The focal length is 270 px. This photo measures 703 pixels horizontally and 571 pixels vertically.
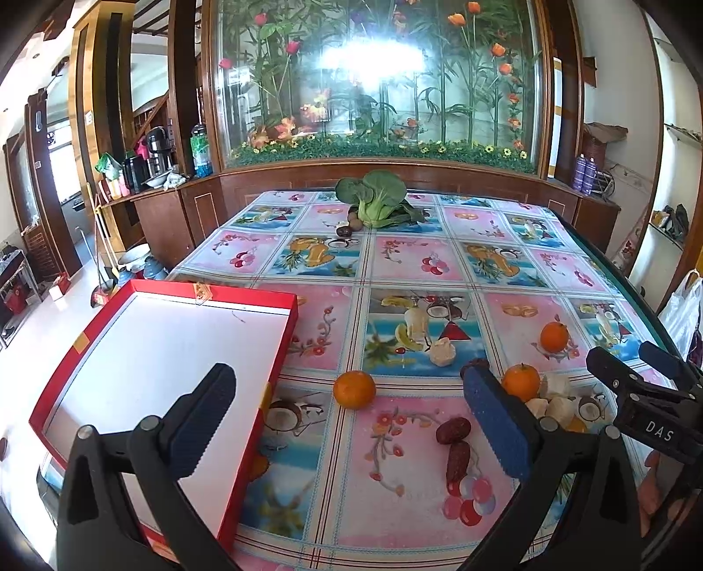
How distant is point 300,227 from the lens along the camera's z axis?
0.476 meters

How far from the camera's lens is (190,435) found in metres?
0.064

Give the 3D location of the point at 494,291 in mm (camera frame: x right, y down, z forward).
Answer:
(183, 3, 304)

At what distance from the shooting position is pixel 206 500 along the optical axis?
12.1 cm

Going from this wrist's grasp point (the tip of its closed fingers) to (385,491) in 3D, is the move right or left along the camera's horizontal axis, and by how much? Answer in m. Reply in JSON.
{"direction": "right", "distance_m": 0.024}

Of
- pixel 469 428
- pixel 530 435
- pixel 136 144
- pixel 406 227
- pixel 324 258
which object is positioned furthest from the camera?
pixel 136 144

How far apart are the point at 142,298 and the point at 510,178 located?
4.809ft

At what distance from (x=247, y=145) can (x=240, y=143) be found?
3.9 centimetres

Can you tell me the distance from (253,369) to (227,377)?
5.37 inches

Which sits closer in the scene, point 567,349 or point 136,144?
point 567,349

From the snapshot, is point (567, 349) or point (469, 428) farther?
point (567, 349)

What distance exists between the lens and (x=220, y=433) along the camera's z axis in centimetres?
16.7

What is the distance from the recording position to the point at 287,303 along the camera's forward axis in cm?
27.4

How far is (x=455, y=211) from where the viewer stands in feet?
1.686

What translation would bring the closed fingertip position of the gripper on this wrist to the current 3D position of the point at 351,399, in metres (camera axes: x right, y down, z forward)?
(0.002, 0.043, 0.052)

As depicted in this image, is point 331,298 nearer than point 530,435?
No

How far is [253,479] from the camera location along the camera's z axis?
14.4 centimetres

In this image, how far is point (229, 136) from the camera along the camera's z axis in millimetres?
1163

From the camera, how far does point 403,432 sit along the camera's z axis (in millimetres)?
175

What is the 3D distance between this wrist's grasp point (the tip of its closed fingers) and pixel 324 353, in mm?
117

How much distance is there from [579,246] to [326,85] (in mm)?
1209

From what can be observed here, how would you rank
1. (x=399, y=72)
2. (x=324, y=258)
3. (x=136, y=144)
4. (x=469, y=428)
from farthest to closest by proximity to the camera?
(x=136, y=144) → (x=399, y=72) → (x=324, y=258) → (x=469, y=428)

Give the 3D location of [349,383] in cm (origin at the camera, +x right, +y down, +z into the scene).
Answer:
(0.1, 6.8, 18.8)

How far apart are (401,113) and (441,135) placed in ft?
0.735

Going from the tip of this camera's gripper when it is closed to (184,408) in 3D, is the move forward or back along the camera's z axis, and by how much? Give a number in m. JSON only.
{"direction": "back", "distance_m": 0.062}

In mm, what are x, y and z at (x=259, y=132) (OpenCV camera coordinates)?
(-449, -792, 1148)

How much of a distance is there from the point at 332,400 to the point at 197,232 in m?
1.430
